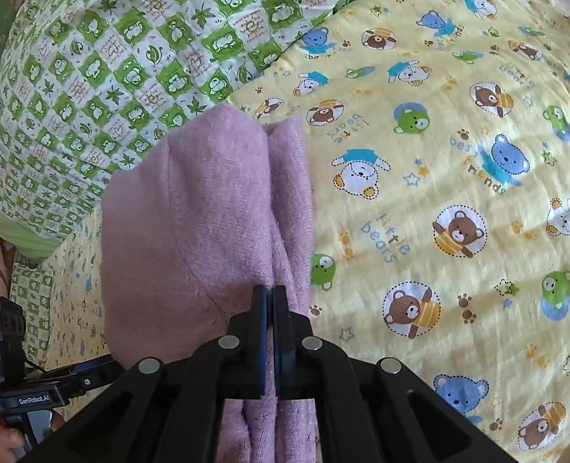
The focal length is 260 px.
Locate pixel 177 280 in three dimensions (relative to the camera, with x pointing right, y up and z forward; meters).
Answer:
(-0.058, -0.027, 0.128)

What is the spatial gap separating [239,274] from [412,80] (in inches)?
6.91

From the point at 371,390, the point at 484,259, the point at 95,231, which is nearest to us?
the point at 371,390

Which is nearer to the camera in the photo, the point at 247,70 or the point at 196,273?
the point at 196,273

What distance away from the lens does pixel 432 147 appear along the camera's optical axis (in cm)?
12.7

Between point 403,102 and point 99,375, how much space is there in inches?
12.75

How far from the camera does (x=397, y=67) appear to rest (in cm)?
15.6

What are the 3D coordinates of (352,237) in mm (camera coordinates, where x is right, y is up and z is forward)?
(39, -3, 146)

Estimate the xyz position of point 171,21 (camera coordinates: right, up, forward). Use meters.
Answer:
(-0.120, 0.231, 0.188)

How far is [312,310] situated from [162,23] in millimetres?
318

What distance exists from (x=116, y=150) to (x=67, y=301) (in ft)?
1.236

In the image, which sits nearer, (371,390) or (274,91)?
(371,390)

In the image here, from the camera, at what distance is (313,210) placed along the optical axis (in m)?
0.161

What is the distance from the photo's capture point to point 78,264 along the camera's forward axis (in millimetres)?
403

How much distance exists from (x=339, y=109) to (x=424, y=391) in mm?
182

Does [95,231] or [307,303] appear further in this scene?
[95,231]

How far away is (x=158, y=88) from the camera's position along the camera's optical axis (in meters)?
0.254

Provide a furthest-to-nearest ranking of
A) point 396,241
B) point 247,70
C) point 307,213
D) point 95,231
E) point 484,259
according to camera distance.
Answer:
point 95,231 > point 247,70 > point 307,213 > point 396,241 > point 484,259

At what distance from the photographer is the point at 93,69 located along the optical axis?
0.207 metres

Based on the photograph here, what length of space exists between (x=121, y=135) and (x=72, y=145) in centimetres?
10.1

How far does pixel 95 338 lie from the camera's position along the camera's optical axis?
31.2 centimetres

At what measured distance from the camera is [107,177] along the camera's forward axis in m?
0.365

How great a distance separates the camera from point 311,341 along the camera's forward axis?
0.079m
